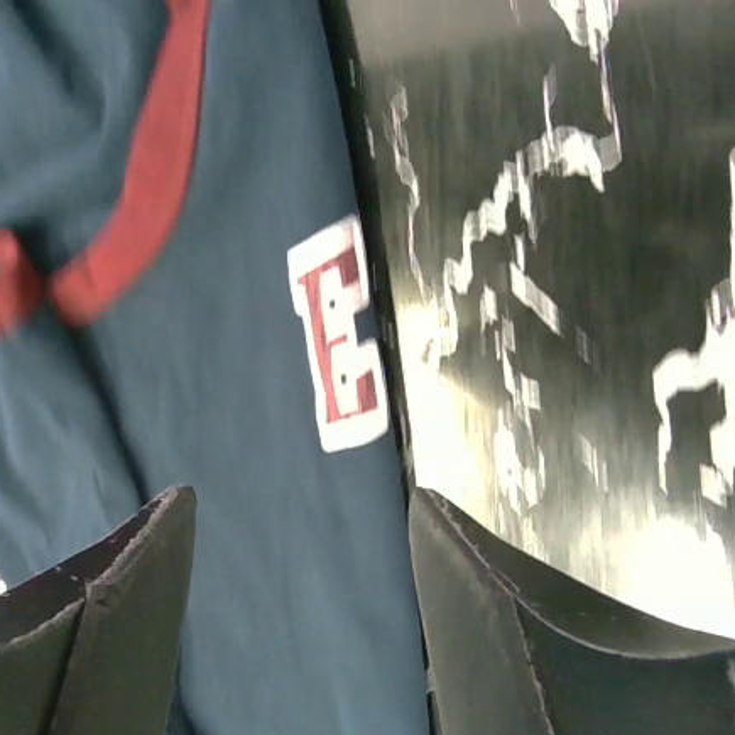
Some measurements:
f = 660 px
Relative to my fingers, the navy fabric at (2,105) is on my left.
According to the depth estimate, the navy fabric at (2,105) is 0.233 m from the camera.
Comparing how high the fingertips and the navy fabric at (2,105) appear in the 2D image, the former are lower.
